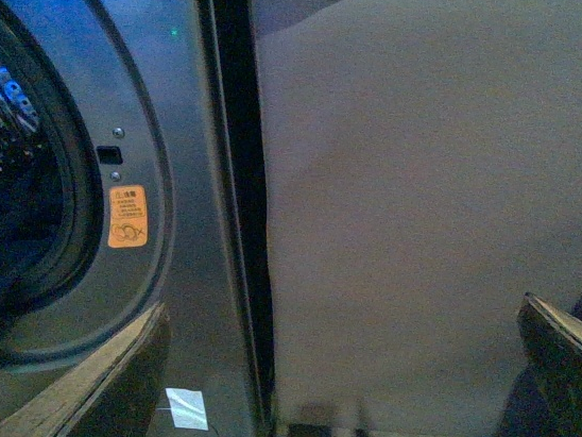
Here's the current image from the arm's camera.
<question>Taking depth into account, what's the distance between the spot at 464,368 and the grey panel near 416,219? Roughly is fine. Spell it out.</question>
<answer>one hundred ninety-four millimetres</answer>
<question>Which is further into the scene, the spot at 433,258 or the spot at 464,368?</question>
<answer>the spot at 464,368</answer>
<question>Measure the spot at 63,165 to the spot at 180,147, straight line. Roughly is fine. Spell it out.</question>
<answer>one hundred three millimetres</answer>
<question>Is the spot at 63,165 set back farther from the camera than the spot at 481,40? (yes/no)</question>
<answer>yes</answer>
